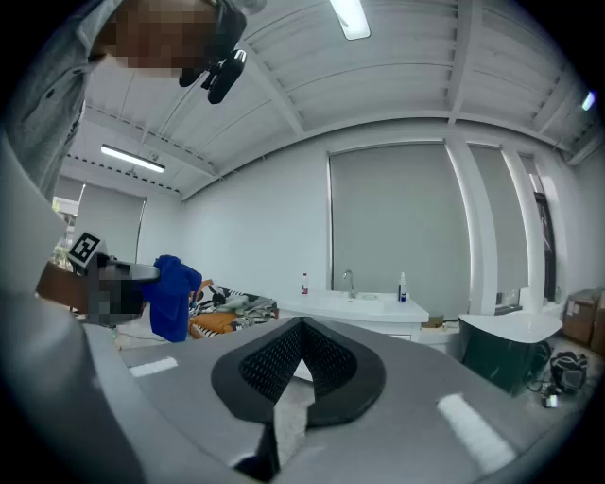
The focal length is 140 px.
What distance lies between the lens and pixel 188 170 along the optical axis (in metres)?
2.329

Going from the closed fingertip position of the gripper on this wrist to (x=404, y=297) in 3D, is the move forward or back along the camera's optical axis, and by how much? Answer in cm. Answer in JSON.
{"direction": "forward", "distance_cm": 85.2}

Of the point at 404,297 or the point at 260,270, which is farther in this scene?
the point at 260,270

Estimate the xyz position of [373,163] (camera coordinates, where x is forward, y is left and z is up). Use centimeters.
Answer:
(147.7, -86.8, 99.8)

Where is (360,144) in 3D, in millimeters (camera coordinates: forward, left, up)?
(1518, -747, 1293)

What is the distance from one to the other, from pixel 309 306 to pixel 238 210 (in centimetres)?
190.7

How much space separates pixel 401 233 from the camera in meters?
1.294

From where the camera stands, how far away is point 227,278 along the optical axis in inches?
82.89

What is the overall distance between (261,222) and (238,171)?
50.41 inches

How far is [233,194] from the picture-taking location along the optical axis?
2.285m

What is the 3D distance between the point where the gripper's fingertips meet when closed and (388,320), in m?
0.872

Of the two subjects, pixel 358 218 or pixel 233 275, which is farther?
pixel 233 275

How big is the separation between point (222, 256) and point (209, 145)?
1.878m

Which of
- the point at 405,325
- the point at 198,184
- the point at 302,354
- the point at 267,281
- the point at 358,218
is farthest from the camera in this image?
the point at 198,184

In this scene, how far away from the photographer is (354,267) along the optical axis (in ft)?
4.823

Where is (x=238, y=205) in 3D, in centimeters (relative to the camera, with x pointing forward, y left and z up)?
(218.3, 103.2, 65.8)

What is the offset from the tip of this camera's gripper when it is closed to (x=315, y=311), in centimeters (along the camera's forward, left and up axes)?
(79.3, -9.6, -38.4)

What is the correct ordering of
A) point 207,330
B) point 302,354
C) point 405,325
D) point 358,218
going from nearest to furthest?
point 302,354, point 405,325, point 207,330, point 358,218

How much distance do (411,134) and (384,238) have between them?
134.6cm

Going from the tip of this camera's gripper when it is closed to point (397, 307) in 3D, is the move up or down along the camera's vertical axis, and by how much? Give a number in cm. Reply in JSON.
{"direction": "down", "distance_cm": 36.7}

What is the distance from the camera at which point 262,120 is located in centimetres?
149.1

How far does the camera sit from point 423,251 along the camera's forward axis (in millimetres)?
1177

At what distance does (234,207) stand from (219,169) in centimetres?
96.1

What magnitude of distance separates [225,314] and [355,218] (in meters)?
1.734

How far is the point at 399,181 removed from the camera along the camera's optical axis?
4.388 ft

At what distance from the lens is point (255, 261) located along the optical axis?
1865 mm

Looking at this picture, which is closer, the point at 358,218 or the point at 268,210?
the point at 358,218
